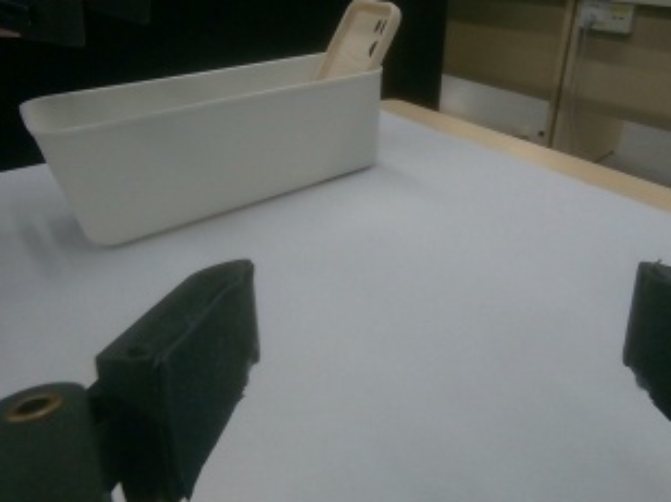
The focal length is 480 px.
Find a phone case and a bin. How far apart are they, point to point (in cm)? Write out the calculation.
Phone case: pixel (359, 33), depth ≈ 46.5 cm
Bin: pixel (206, 145), depth ≈ 35.8 cm
Offset in the image plane ≈ 17.1 cm
Depth offset = 46.5 − 35.8 = 10.7 cm
Distance = √(offset in the image plane² + depth offset²) = √(17.1² + 10.7²) = 20.2 cm
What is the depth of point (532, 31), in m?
1.75
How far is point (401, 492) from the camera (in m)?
0.20
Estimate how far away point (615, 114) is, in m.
1.68
